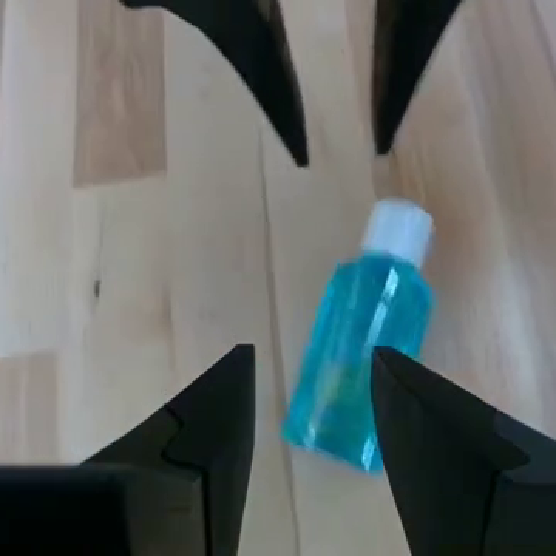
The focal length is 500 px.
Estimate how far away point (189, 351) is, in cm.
19.7
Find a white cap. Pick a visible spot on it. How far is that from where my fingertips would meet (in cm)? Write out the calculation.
Where the fingertips would meet: at (313, 364), depth ~ 10.9 cm
White cap: at (400, 223), depth ~ 17.9 cm
Ahead = object depth - fingertip depth = 17.9 - 10.9 = 7.0 cm
Right of the fingertips ~ 3.8 cm
Down from the fingertips ~ -3.8 cm
Straight-line distance = sqrt(ahead**2 + right**2 + down**2) = sqrt(7.0**2 + 3.8**2 + (-3.8)**2) = 8.8 cm
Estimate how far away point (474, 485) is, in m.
0.061
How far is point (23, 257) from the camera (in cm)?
22.4
